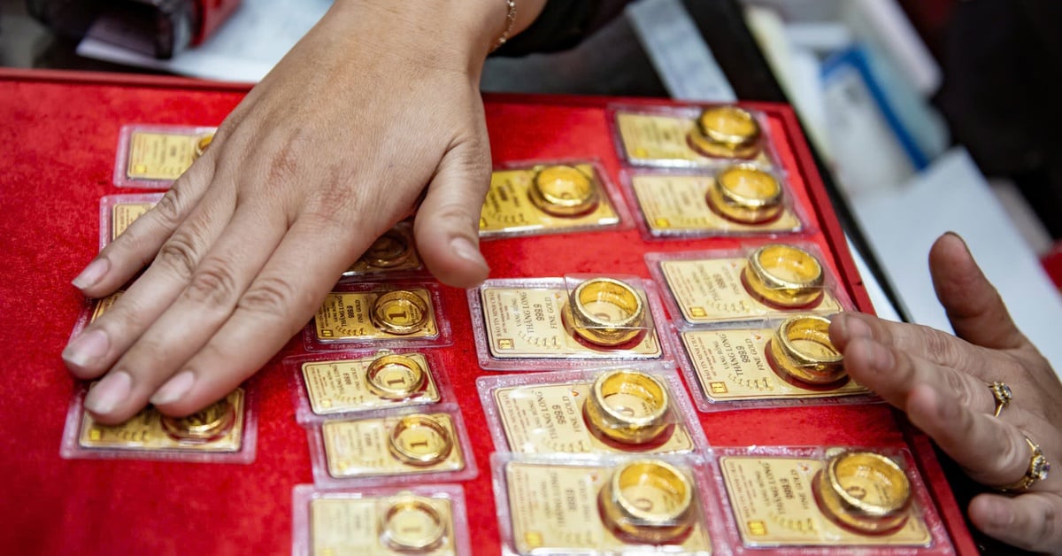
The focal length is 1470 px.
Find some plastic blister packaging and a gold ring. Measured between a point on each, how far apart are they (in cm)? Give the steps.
Plastic blister packaging: pixel (593, 412), depth: about 37.7 cm
Gold ring: pixel (648, 501), depth: about 36.2 cm
Gap across the image: about 2.4 cm
Depth gap = 37.7 - 36.2 = 1.5 cm
Straight-line distance = sqrt(gap across the image^2 + depth gap^2) = sqrt(2.4^2 + 1.5^2) = 2.8 cm
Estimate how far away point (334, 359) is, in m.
0.386
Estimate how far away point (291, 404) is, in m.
0.374
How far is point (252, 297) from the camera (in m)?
0.368
